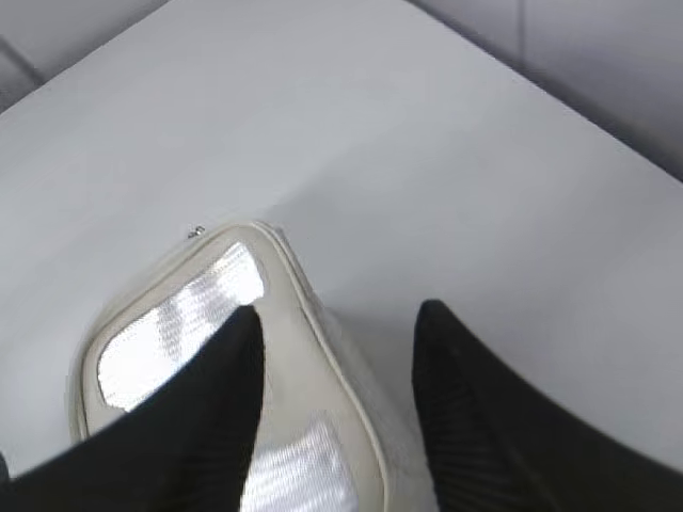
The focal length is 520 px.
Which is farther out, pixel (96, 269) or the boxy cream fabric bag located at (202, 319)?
Pixel (96, 269).

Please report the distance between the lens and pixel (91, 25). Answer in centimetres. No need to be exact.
~65 centimetres.

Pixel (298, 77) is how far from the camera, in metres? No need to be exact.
~0.54 metres.

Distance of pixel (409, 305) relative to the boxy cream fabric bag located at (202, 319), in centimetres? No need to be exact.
~15 centimetres.

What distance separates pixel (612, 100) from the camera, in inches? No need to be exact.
~18 inches.

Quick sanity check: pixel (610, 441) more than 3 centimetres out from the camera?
Yes.

